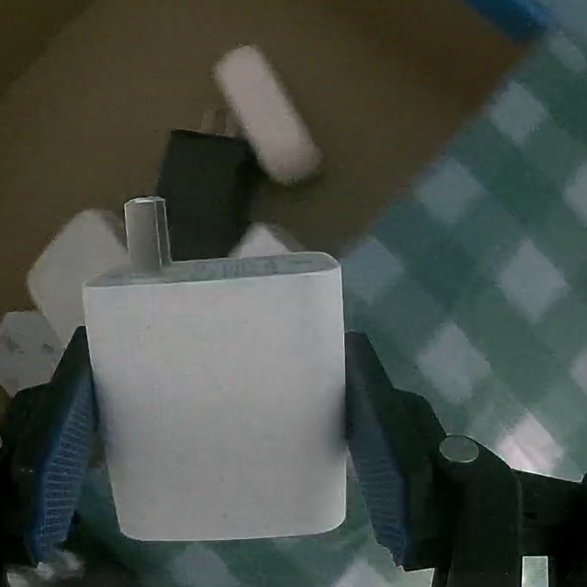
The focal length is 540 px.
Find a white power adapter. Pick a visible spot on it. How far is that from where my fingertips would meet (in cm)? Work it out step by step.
Where the fingertips would meet: at (227, 369), depth ≈ 12.9 cm
White power adapter: at (215, 359), depth ≈ 10.1 cm
Forward = object depth - fingertip depth = 10.1 - 12.9 = -2.8 cm
Right of the fingertips ≈ -0.3 cm
Down from the fingertips ≈ -1.0 cm
Straight-line distance = √(forward² + right² + down²) = √((-2.8)² + (-0.3)² + (-1.0)²) = 3.0 cm
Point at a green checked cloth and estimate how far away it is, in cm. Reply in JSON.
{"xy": [501, 292], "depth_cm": 24.7}
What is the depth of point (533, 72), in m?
0.256
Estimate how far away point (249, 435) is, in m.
0.102
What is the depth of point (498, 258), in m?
0.250
